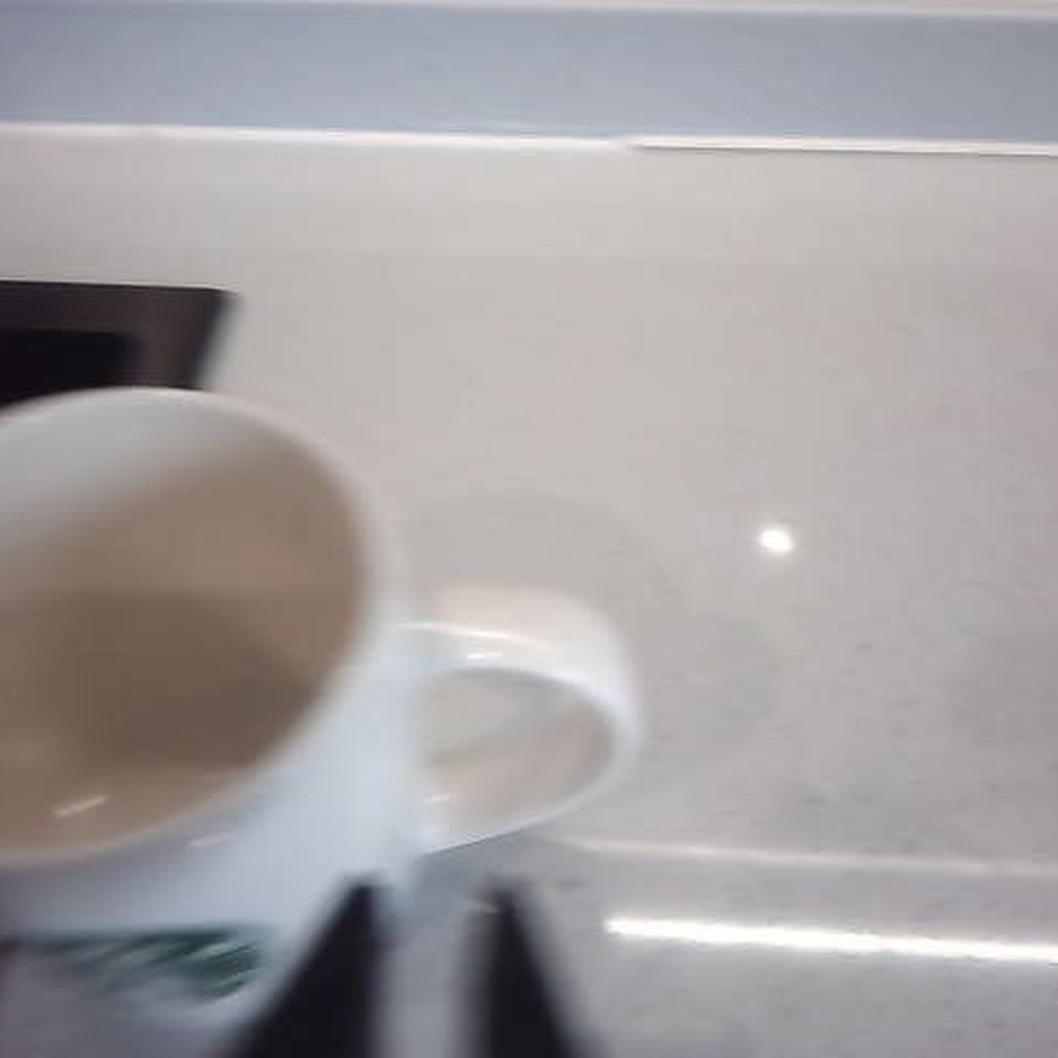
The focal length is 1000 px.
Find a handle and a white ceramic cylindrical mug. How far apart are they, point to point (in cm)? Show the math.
Handle: at (512, 761), depth ≈ 22.2 cm
White ceramic cylindrical mug: at (208, 567), depth ≈ 18.6 cm
Offset in the image plane ≈ 7.1 cm
Depth offset = 22.2 - 18.6 = 3.6 cm
Total distance = √(offset in the image plane² + depth offset²) = √(7.1² + 3.6²) = 8.0 cm
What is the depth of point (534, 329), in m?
0.33
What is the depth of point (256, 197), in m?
0.38
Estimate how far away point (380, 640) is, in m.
0.14
